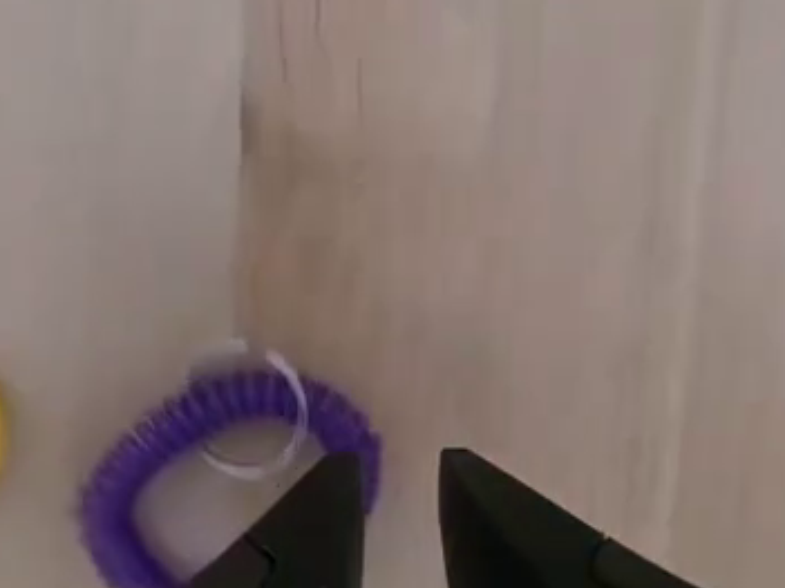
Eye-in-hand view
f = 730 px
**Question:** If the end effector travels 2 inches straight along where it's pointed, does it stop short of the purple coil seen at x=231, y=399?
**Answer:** No.

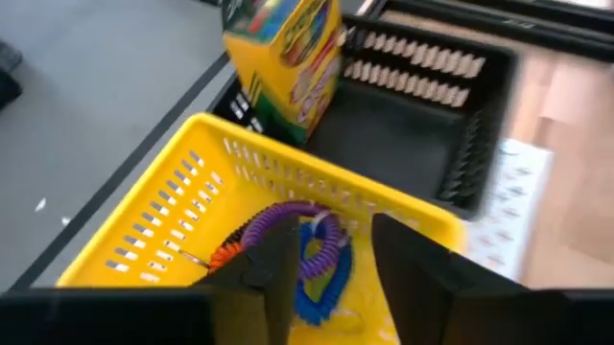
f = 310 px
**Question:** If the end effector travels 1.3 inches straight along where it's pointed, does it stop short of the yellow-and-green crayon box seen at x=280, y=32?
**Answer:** Yes.

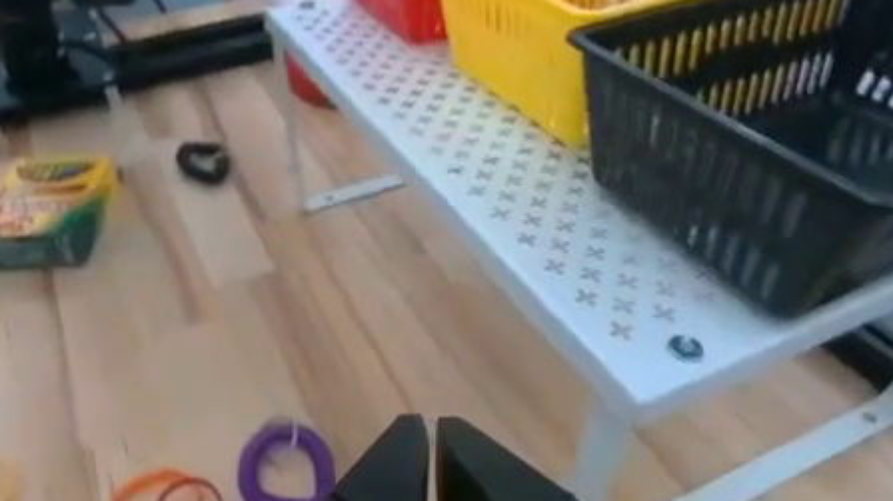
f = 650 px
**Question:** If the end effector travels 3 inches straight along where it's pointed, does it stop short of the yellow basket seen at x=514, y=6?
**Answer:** Yes.

